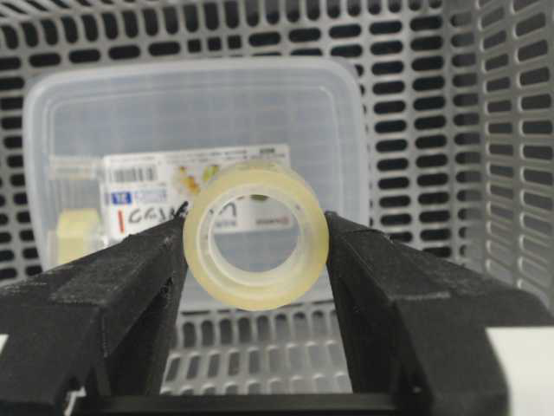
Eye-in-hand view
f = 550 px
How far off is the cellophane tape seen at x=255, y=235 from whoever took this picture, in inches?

~13.5 in.

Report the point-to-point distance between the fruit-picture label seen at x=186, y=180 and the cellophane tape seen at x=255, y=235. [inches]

~2.1 in.

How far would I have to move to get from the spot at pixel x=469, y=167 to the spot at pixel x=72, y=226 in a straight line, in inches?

~11.0 in.

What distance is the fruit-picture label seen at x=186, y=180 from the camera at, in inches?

~13.2 in.

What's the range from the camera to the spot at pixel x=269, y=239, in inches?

~13.5 in.

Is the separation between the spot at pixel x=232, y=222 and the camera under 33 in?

Yes.

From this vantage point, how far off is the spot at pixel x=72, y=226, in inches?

~12.2 in.

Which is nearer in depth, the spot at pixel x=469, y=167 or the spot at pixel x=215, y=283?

The spot at pixel x=215, y=283.

